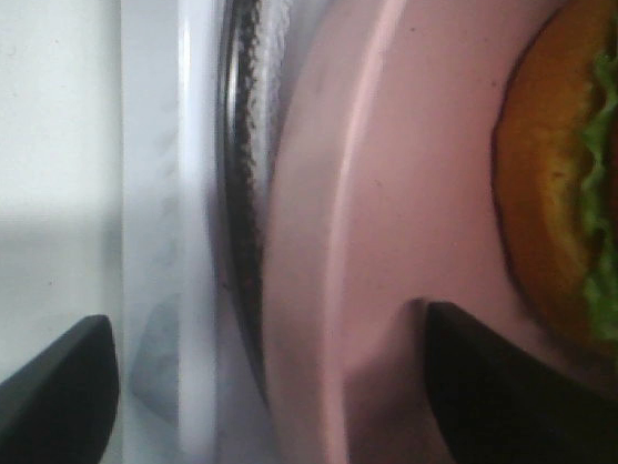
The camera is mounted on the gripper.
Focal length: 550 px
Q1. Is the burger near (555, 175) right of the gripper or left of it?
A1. right

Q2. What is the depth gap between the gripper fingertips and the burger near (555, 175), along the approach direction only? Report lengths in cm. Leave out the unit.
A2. 1.8

